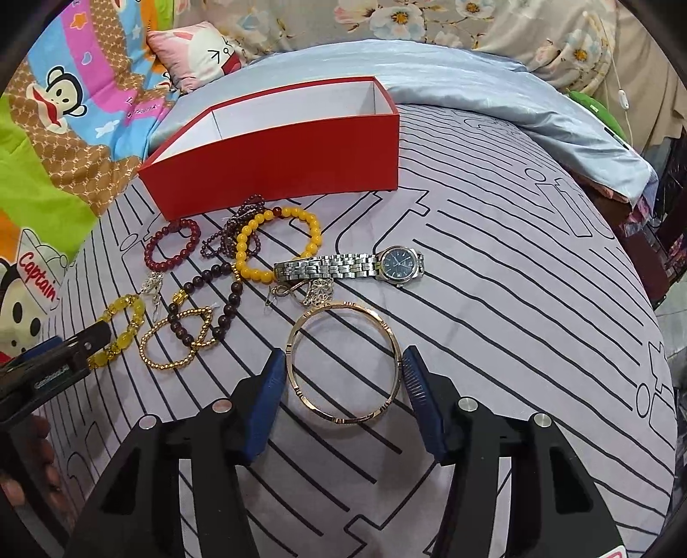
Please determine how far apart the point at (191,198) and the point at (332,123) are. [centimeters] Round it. 14 centimeters or so.
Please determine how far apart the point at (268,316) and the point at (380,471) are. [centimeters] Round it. 10 centimeters or so.
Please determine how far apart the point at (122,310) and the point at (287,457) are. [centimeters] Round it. 18 centimeters or so.
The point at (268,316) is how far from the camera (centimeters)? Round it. Roughly 15 centimeters from the viewpoint.
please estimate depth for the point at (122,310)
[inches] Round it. Its depth is about 7 inches.
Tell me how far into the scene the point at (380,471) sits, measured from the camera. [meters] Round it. 0.10 meters from the camera.
